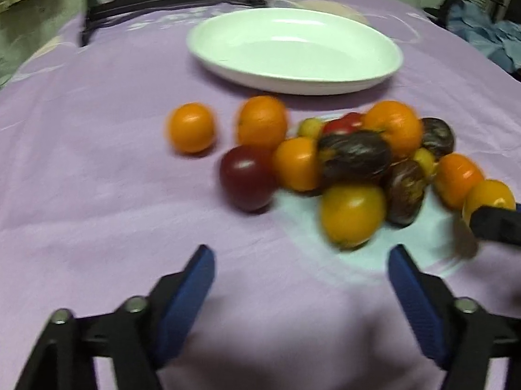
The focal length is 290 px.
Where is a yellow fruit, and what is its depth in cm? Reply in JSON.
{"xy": [352, 210], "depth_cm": 14.9}
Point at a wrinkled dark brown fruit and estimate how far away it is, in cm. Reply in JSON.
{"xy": [360, 156], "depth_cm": 14.3}
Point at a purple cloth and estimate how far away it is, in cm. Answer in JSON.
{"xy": [67, 201], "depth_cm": 15.6}
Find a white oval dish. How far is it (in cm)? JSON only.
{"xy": [289, 51], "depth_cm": 34.3}
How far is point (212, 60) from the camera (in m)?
0.241
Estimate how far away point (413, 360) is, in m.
0.118
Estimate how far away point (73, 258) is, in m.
0.131
